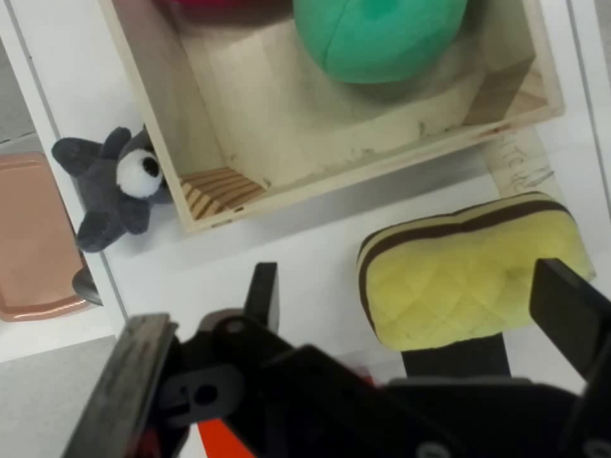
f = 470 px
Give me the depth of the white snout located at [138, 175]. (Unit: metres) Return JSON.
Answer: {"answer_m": 0.193}
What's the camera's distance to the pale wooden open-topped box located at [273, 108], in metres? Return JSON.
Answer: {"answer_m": 0.219}
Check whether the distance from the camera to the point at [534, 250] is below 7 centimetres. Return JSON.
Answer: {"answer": false}
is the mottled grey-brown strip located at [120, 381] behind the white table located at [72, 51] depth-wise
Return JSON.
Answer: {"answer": false}
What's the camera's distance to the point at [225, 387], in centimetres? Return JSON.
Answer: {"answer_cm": 11.6}
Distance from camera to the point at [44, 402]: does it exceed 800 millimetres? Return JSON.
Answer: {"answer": true}
